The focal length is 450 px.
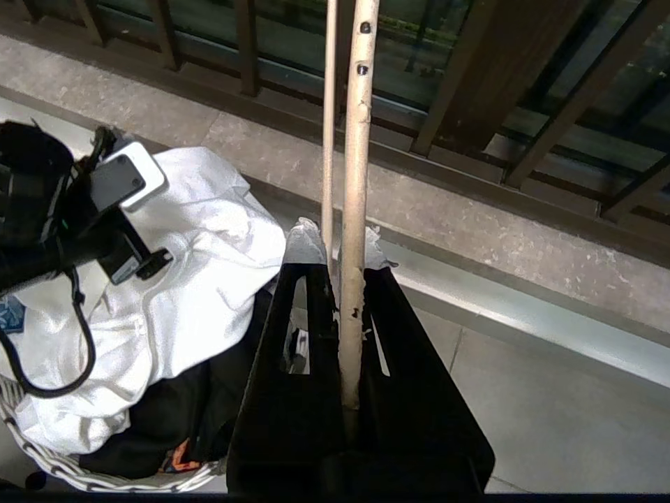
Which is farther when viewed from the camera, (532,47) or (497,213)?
(497,213)

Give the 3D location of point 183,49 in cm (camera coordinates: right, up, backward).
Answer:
(-22.1, 29.6, -64.6)

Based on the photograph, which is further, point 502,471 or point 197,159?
point 502,471

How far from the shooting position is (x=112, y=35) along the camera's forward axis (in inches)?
26.21

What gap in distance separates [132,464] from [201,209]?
28.7cm

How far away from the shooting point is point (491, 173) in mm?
629

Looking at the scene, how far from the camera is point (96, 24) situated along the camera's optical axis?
24.70 inches

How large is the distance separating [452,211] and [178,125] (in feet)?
1.405

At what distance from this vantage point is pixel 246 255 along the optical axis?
0.518 metres

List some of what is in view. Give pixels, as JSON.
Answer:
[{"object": "woven basket", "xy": [47, 469]}, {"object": "off-white wire hanger", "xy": [358, 140]}]

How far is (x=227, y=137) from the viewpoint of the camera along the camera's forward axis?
678mm

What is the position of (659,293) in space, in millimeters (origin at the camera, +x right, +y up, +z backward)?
(423, -54, -631)

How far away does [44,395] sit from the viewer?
1.307 feet

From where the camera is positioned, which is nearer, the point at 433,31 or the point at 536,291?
the point at 433,31

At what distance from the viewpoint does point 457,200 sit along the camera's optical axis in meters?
0.662

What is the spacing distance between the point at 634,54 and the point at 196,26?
518 millimetres

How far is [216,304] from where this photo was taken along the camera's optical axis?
0.500m

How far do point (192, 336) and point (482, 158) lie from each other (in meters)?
0.446
